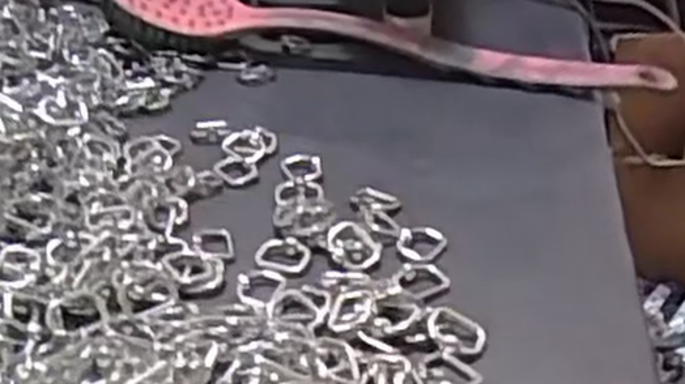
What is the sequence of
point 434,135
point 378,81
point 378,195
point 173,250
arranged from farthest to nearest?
1. point 378,81
2. point 434,135
3. point 378,195
4. point 173,250

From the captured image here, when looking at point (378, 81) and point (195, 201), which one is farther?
point (378, 81)

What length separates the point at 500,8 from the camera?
0.692 meters

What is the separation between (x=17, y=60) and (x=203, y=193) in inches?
5.45

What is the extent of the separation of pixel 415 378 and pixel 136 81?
11.06 inches

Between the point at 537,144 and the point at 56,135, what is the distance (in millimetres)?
227

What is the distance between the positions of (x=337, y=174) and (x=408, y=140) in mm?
51

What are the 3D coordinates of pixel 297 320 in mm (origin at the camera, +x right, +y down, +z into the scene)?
(-16, 46, 352)

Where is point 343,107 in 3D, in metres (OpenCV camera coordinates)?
(0.000, -0.044, 0.530)

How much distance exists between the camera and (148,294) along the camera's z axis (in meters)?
0.369

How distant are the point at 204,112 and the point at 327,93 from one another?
0.073 m

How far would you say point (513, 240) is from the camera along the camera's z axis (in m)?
0.415

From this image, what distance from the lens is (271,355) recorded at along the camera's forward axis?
321mm

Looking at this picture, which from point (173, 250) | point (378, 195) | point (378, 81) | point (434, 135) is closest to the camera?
point (173, 250)

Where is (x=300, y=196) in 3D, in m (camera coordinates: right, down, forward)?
(-0.018, 0.002, 0.429)

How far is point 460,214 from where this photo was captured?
1.404 feet

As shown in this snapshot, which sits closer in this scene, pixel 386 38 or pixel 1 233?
pixel 1 233

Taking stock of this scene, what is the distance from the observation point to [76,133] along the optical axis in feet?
1.504

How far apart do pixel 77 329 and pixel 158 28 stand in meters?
0.251

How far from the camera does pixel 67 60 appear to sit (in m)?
0.539

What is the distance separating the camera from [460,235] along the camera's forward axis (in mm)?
414

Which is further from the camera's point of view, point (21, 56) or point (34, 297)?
point (21, 56)

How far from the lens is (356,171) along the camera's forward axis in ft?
1.509
